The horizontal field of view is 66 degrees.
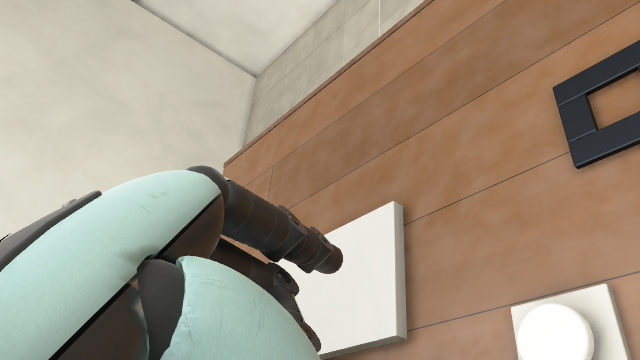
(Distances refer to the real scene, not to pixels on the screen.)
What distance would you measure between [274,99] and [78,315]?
3.333 m

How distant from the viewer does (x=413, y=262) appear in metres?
0.602

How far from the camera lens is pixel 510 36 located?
637mm

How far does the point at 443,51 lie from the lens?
29.00 inches

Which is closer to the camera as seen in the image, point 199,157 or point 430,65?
point 430,65

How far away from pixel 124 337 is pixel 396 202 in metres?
0.602

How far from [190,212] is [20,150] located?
9.064 ft

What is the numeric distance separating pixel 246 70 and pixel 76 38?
123.7 centimetres

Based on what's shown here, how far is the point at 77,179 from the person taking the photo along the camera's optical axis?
256.2 centimetres

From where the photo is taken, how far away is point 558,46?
1.862ft

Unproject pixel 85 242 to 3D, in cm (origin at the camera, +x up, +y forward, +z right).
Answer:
(-0.9, 7.2, -3.5)

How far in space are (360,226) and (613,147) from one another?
32.8cm

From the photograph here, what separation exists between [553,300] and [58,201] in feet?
8.287

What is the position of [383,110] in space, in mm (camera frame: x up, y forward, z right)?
(113, 796, 103)

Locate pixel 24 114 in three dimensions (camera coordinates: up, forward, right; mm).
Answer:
(337, 2518, -1522)

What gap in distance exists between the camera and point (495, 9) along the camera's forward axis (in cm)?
68.4

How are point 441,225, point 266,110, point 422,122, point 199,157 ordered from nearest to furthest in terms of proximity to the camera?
point 441,225 → point 422,122 → point 199,157 → point 266,110

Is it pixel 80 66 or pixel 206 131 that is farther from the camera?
pixel 206 131

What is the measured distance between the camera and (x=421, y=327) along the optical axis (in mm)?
551

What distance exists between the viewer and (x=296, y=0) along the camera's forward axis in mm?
3229

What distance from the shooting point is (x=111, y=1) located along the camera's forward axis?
318.2 centimetres

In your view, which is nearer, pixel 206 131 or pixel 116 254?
pixel 116 254

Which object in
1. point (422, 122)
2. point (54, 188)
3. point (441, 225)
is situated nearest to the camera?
point (441, 225)
